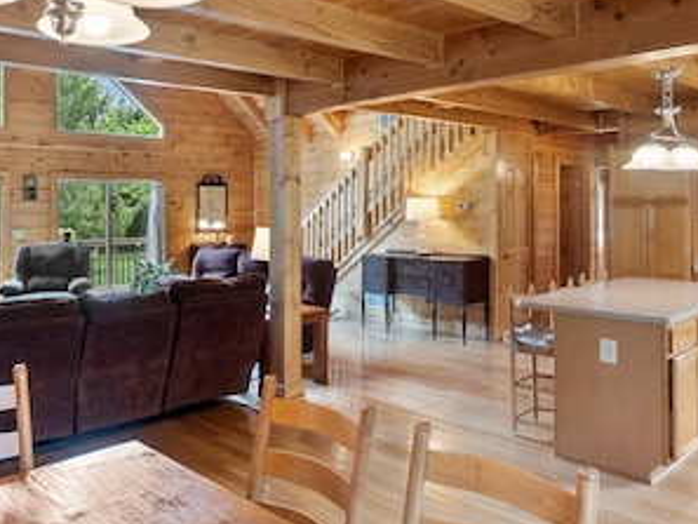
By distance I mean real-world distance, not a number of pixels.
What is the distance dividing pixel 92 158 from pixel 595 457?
7.57 meters

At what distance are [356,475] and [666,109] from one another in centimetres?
371

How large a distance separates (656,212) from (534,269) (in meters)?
1.71

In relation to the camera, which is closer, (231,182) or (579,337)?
(579,337)

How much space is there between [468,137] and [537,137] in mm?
961

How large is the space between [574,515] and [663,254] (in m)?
6.24

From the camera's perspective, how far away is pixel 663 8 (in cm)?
331

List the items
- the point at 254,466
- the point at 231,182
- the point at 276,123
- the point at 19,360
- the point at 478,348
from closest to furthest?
the point at 254,466, the point at 19,360, the point at 276,123, the point at 478,348, the point at 231,182

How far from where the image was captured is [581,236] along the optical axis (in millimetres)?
9234

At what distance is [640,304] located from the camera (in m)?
4.15

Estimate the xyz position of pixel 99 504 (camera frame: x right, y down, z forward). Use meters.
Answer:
(-0.63, 0.61, 1.71)

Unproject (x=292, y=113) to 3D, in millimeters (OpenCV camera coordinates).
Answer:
(-446, -1144, 5144)

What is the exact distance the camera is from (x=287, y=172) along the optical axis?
5.21 m

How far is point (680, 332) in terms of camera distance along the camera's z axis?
156 inches

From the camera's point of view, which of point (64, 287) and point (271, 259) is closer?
point (271, 259)

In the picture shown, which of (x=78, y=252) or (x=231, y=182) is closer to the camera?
(x=78, y=252)

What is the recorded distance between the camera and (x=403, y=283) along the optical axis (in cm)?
813

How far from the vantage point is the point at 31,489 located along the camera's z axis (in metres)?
1.77

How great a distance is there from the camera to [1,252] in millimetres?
8336

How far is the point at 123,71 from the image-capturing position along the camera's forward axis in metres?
4.30

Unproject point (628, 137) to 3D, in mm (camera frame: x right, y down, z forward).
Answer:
(2846, -1302, 7203)

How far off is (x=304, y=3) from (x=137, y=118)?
23.2 ft

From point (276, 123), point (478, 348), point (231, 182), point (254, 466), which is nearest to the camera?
point (254, 466)
